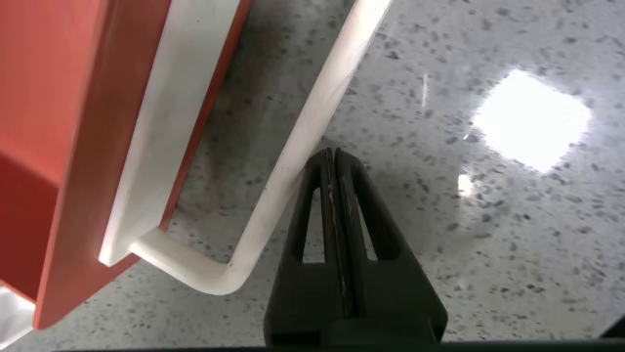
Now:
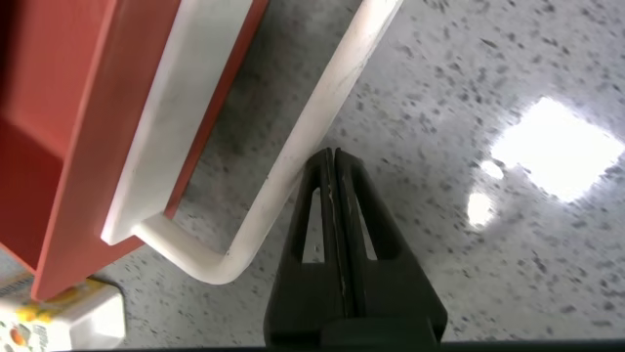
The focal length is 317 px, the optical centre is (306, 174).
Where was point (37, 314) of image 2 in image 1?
out of view
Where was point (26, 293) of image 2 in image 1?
out of view
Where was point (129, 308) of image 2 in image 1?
hidden
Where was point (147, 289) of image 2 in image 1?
hidden
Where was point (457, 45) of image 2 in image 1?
out of view
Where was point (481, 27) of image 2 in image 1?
out of view
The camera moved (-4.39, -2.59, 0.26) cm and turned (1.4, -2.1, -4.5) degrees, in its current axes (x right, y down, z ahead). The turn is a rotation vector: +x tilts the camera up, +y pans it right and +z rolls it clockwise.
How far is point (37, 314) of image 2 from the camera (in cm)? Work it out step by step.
In image 1: out of view, so can't triangulate
Depth by eye ≈ 17.5 cm
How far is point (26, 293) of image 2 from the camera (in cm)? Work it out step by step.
In image 1: out of view, so can't triangulate
Depth by eye ≈ 19.1 cm
